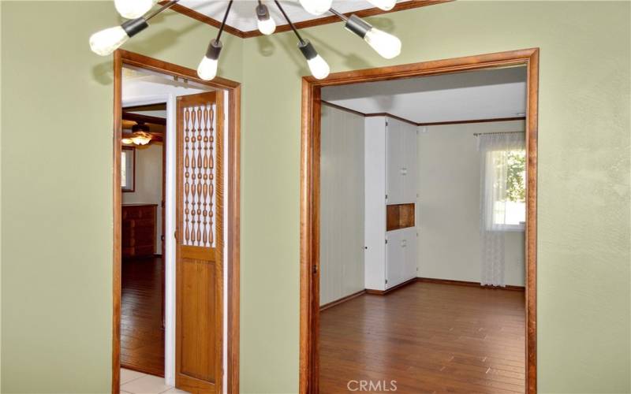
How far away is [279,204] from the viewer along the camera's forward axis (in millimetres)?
3303

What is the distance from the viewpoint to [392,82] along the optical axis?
485 cm

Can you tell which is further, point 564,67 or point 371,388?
point 371,388

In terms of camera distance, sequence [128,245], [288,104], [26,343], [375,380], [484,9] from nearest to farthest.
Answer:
[26,343]
[484,9]
[288,104]
[375,380]
[128,245]

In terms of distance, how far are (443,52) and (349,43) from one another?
57 cm

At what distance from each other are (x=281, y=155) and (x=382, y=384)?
6.17 ft

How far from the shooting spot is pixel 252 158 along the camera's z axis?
3.40 metres

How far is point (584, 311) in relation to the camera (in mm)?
2451

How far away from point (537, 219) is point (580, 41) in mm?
854

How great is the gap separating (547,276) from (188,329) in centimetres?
244

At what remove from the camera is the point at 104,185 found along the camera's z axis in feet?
8.25

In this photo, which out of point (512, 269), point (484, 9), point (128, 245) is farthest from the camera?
point (128, 245)

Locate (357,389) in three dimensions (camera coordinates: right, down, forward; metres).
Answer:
(0.30, 1.39, 3.79)

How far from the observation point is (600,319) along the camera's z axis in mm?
2414

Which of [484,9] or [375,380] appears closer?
[484,9]

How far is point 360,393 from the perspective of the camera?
372cm

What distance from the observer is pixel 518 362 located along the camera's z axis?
4.34 metres

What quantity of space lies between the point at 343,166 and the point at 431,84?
1.85 meters

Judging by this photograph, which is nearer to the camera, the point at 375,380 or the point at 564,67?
the point at 564,67

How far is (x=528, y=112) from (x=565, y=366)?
48.4 inches

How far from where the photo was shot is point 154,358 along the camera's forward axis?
14.6ft

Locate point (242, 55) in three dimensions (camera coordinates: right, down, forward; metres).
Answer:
(-0.47, -0.92, 3.42)

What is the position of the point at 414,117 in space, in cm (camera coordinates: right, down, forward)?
(139, -112, 737)
